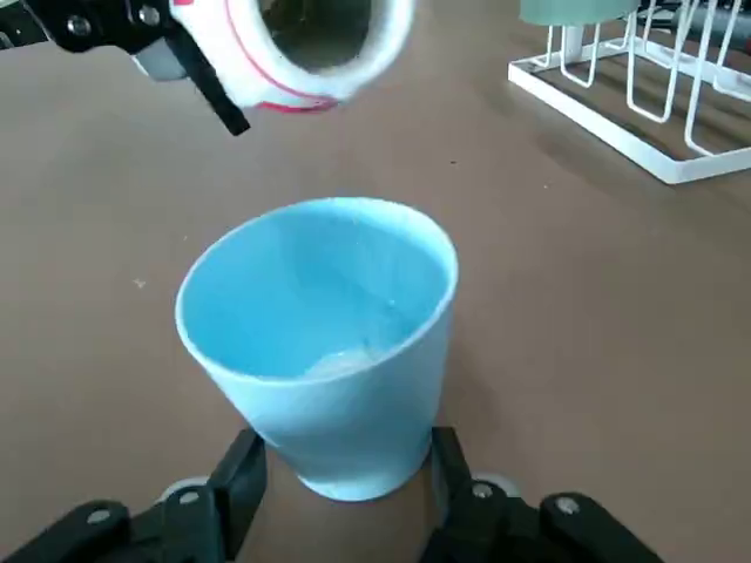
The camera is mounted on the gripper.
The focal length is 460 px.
The lateral and vertical move bringing the gripper in line with the blue ceramic cup at x=313, y=313 is 15 millimetres left and 41 millimetres up.
